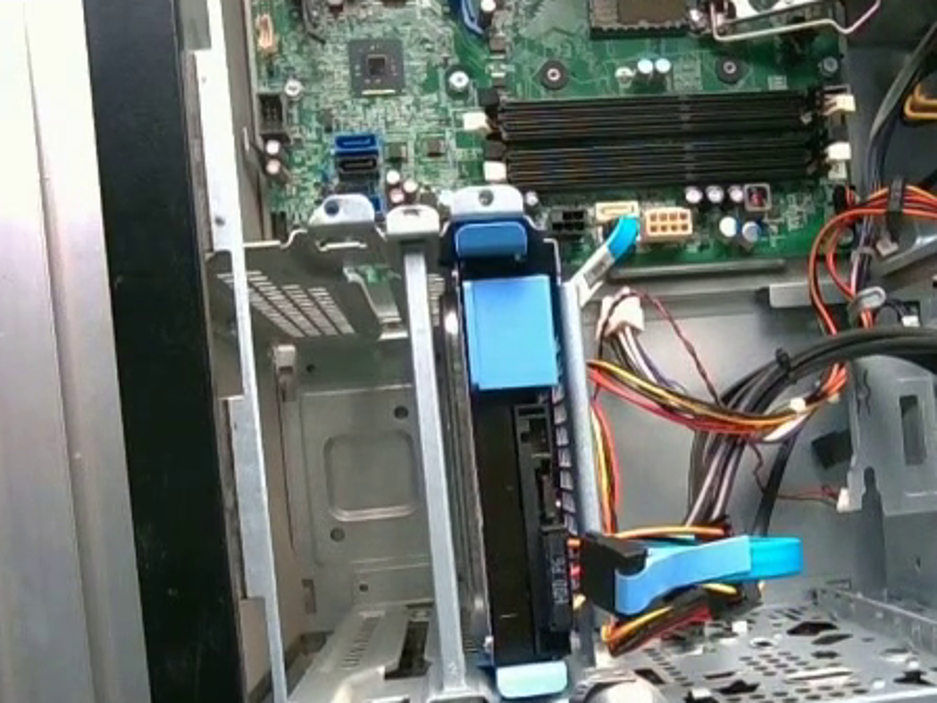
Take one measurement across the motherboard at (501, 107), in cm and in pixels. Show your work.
Actual size ≈ 23.5 cm
Endpoints: (258, 107), (825, 107)
Size in pixels = 825 - 258 = 567 px
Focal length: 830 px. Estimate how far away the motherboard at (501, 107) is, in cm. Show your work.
Distance = focal length * actual size / size in pixels = 830 * 23.5 / 567 = 34.4 cm
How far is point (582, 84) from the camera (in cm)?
35.0
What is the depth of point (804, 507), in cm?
37.6
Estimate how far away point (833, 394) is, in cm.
33.2
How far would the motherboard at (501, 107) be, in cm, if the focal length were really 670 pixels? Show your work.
Distance = focal length * actual size / size in pixels = 670 * 23.5 / 567 = 27.8 cm
